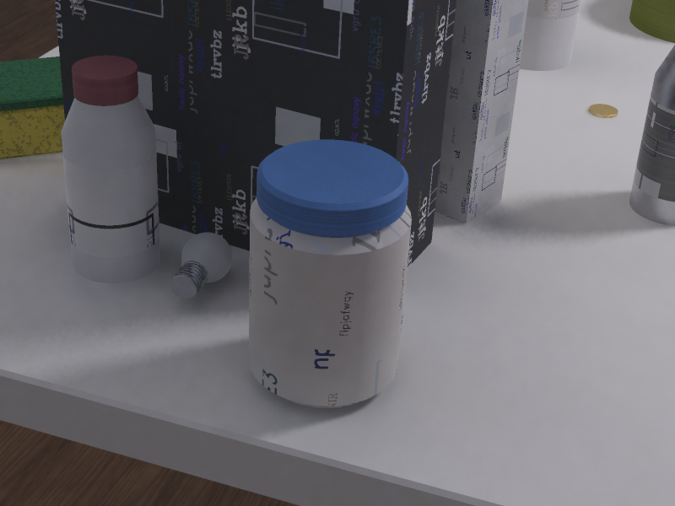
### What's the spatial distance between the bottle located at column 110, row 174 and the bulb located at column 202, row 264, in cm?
6.1 centimeters

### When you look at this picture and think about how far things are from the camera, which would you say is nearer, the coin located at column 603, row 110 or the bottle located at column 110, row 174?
The bottle

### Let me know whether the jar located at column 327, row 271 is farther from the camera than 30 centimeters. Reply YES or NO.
YES

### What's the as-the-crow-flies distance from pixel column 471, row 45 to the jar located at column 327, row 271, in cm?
19.4 centimeters

